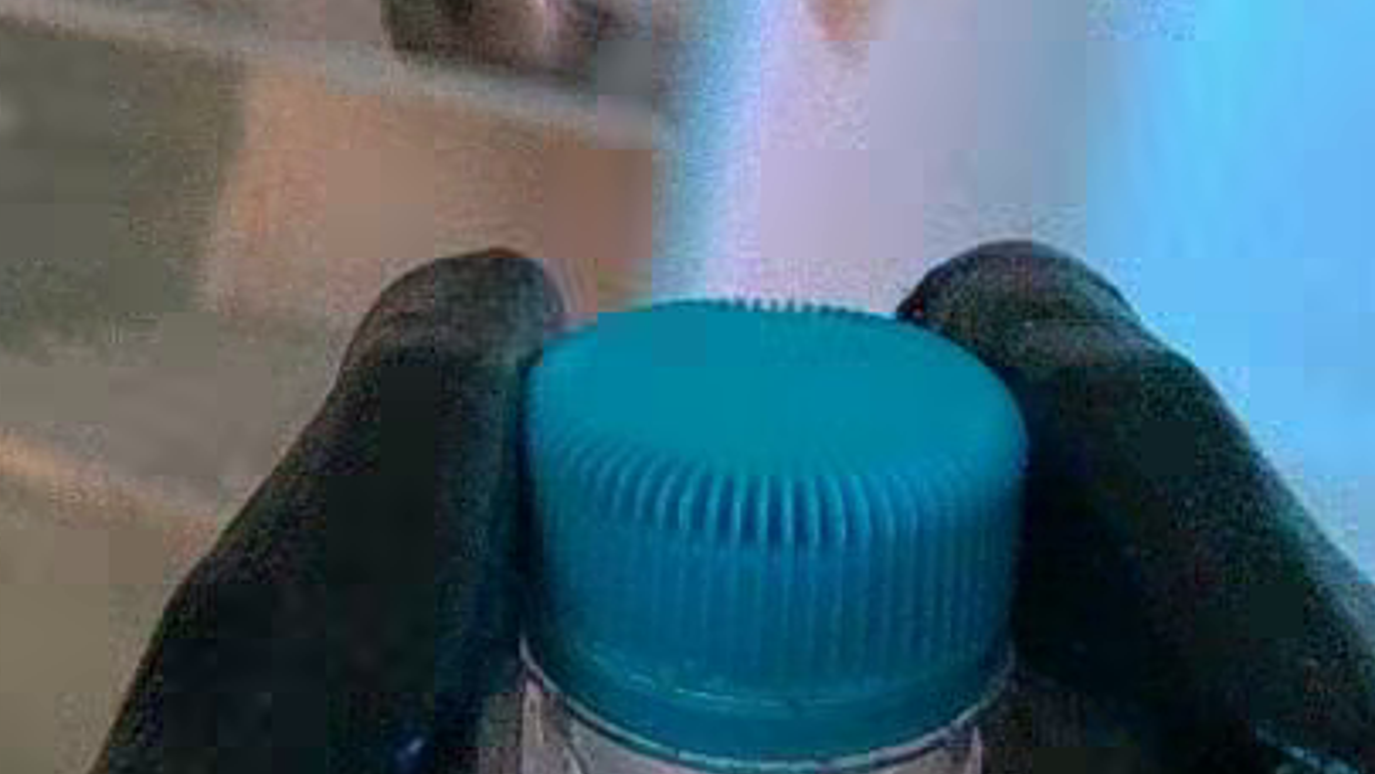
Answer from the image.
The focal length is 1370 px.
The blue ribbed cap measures 25 millimetres across.
